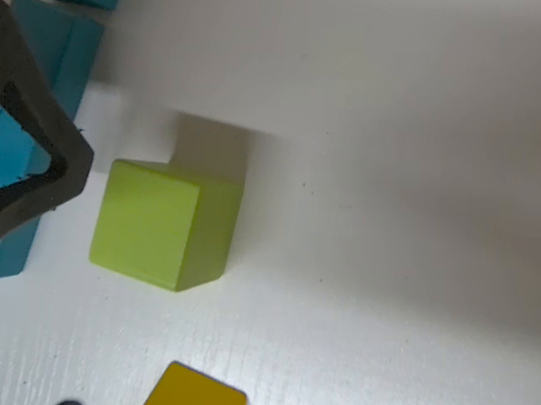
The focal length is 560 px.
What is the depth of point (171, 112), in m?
0.20
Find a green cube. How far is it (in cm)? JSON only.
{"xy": [167, 216], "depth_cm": 16.4}
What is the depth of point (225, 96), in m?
0.19
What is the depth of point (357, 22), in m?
0.19
